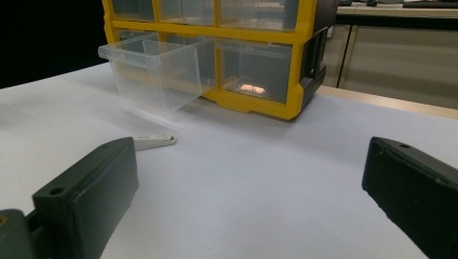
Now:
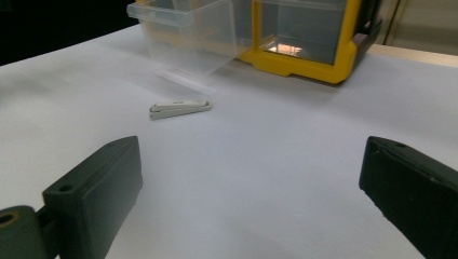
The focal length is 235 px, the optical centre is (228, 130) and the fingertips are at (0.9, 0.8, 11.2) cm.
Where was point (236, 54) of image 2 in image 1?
[200, 92]
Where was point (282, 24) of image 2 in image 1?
[243, 68]
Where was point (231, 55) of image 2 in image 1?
[196, 93]
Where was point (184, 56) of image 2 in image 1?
[151, 94]
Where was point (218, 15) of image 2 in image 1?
[183, 59]
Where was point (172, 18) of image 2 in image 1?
[141, 61]
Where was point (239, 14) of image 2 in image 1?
[203, 58]
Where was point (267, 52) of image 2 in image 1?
[228, 91]
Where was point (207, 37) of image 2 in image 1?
[174, 77]
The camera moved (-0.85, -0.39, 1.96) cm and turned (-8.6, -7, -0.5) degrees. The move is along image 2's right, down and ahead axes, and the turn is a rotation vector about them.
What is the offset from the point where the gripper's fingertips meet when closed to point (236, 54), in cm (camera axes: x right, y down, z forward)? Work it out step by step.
Same point in image 1: (200, 92)
Lens distortion: small
Corrected for the turn = (200, 92) rotated by (8.6, 7, 0.5) degrees = (229, 55)
Parallax in x = 229 - 236 = -7 px, too small to triangulate
Estimated depth ~ 32.8 cm
Right of the camera = (x - centre x) * depth / focal length = (236 - 228) * 32.8 / 235 = 1.1 cm
Down from the camera = (y - centre y) * depth / focal length = (54 - 130) * 32.8 / 235 = -10.6 cm
From the fingertips = (right, down, depth) - fingertips = (1.1, -10.6, 32.8) - (0.9, 0.8, 11.2) = (0.2, -11.4, 21.6) cm
Between the fingers? no
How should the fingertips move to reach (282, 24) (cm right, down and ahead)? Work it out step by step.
Same point in image 1: (243, 68)
Lens distortion: small
Corrected for the turn = (243, 68) rotated by (8.6, 7, 0.5) degrees = (275, 27)
Parallax in x = 275 - 282 = -7 px, too small to triangulate
Estimated depth ~ 30.5 cm
Right of the camera = (x - centre x) * depth / focal length = (282 - 228) * 30.5 / 235 = 7.0 cm
Down from the camera = (y - centre y) * depth / focal length = (24 - 130) * 30.5 / 235 = -13.8 cm
From the fingertips = (right, down, depth) - fingertips = (7.0, -13.8, 30.5) - (0.9, 0.8, 11.2) = (6.1, -14.6, 19.3) cm
Between the fingers? no
